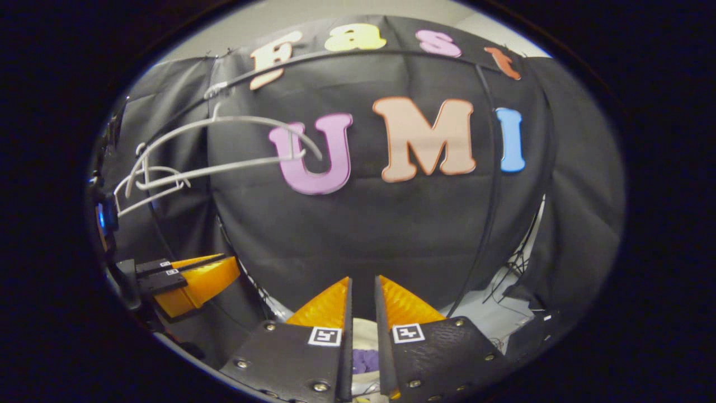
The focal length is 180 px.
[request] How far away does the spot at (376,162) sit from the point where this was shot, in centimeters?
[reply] 58.0cm.
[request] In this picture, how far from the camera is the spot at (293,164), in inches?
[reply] 23.7in.
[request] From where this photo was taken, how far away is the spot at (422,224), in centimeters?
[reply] 65.8cm.
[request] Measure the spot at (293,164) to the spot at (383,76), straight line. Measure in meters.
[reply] 0.481m.
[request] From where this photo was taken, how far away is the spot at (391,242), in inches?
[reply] 27.3in.
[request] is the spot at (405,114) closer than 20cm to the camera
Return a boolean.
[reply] False
